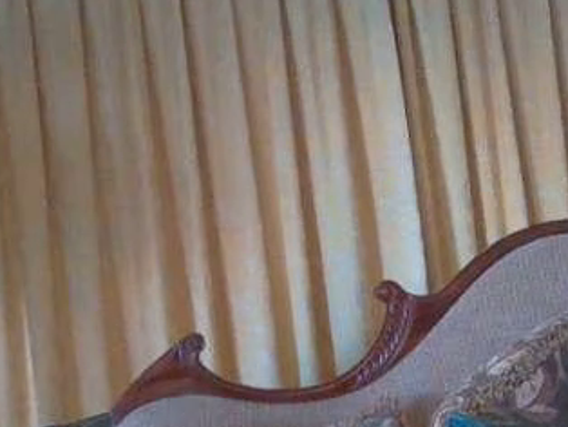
Prompt: what depth is pixel <378, 160> at
(1) 2.57 m
(2) 3.67 m
Response: 1

Prompt: What distance separates pixel <429, 125> from the camera?
(1) 2.64 m
(2) 1.24 m
Response: 1

Prompt: So how far is pixel <299, 272> from pixel <456, 350>?
(1) 1.49 m
(2) 0.73 m
Response: 2

Prompt: Camera distance of pixel <373, 196>?
(1) 1.73 m
(2) 2.57 m
(3) 0.79 m
(4) 1.17 m
Response: 2

Prompt: For this image, determine the depth of pixel <456, 350>.
(1) 1.13 m
(2) 1.94 m
Response: 2

Prompt: What depth does the camera see pixel <123, 236> at?
(1) 2.48 m
(2) 1.14 m
Response: 1

Prompt: Has pixel <111, 223> got more than 1.3 m of space between it and the camera?
(1) No
(2) Yes
Response: 2

Prompt: Depth reading at pixel <299, 272>?
(1) 2.52 m
(2) 3.78 m
Response: 1

